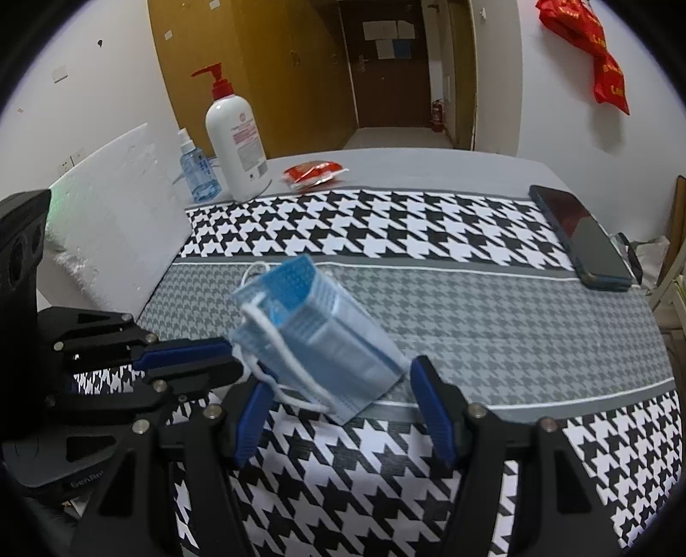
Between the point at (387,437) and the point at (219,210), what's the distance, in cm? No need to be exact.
That's roughly 34 cm.

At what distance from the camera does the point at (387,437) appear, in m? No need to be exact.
Somewhere near 0.12 m.

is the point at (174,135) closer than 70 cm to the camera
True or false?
false

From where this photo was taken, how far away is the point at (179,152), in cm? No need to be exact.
124 cm.

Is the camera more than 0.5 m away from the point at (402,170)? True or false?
false

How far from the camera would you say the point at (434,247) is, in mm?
It's about 209 mm away.

